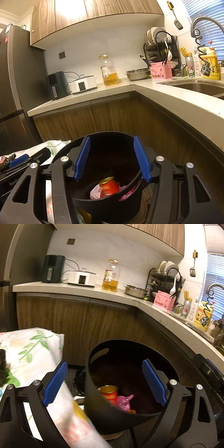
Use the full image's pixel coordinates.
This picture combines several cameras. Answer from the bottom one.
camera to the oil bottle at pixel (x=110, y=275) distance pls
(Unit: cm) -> 89.5 cm or so.
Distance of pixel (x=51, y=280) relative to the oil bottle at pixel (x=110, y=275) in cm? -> Approximately 56.8 cm.
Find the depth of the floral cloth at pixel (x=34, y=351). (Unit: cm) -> It's about 25.8 cm away.
